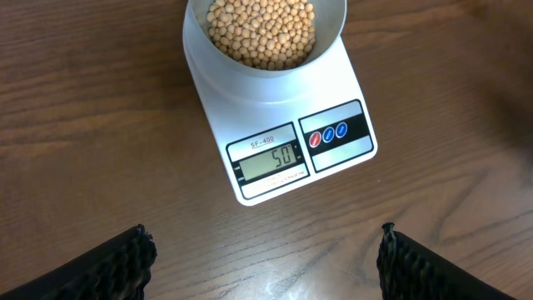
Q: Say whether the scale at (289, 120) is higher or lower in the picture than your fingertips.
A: Higher.
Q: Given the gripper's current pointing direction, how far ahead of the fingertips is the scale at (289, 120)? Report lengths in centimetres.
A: Approximately 17.3 centimeters.
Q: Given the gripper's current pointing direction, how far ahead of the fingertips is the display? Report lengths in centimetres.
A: Approximately 15.6 centimeters.
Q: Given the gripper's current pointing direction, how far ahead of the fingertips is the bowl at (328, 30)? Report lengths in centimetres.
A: Approximately 17.5 centimeters.
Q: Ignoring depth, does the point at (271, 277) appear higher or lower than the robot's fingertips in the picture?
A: Lower.
